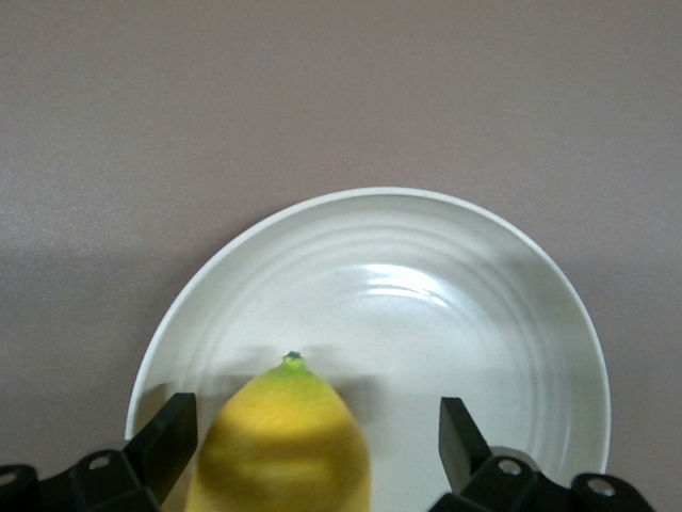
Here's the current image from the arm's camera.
The straight-line distance between the gripper tips and the beige-cream plate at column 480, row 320 is 81 mm.
The straight-line distance between the gripper tips and the lemon is 39 mm.
